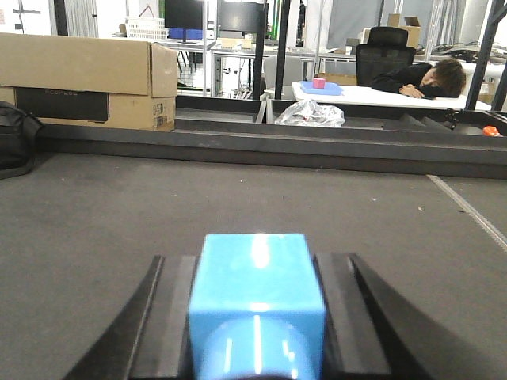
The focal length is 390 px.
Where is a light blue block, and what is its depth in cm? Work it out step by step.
Location: (255, 293)
Edges: (188, 306), (325, 306)
Span in pixels = 325 − 188 = 137 px
Actual span ≈ 2.9 cm
Distance from the camera = focal length × actual span / span in pixels = 390 × 2.9 / 137 = 8.3 cm
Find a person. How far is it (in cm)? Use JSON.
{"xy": [415, 75], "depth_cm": 226.6}
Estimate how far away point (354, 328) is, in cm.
8.3
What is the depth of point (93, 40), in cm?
93.2
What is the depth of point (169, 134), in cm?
97.1
